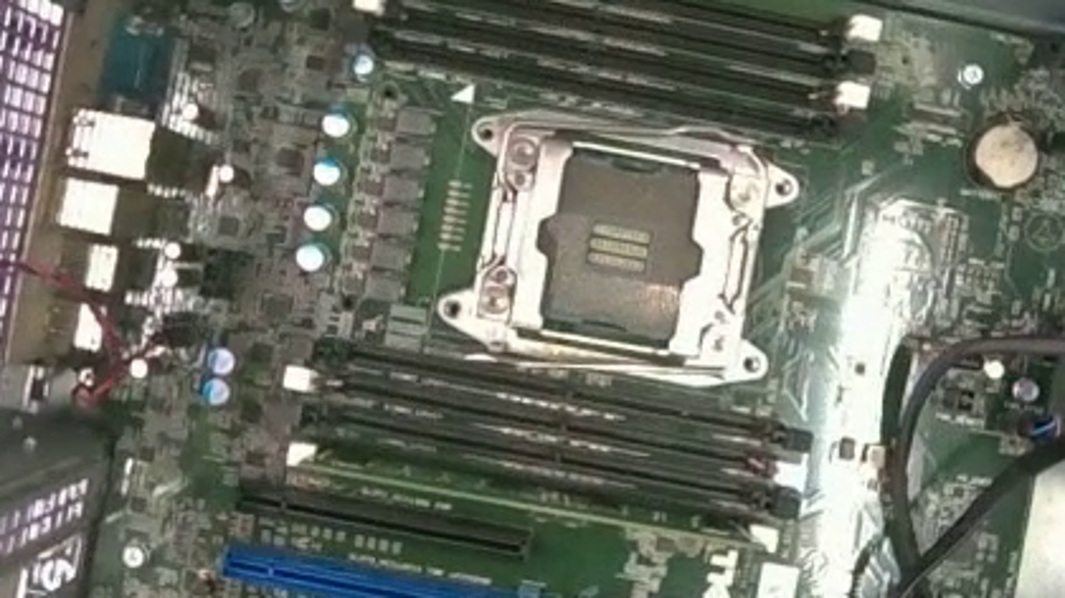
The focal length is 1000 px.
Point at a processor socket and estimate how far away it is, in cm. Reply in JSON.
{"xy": [619, 239], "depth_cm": 30.9}
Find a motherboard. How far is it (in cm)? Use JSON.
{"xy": [531, 252], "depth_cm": 30.5}
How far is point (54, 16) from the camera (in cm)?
26.8
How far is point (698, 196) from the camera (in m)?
0.309
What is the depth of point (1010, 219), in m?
0.315
